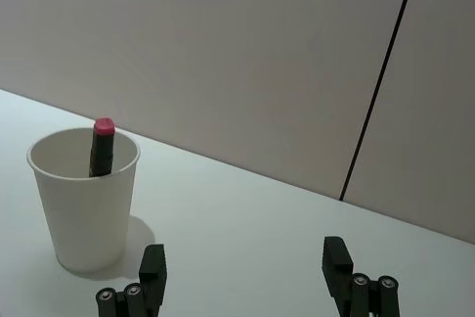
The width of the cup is 7 centimeters.
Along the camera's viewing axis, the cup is 30 centimeters out.
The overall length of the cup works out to 13 centimeters.
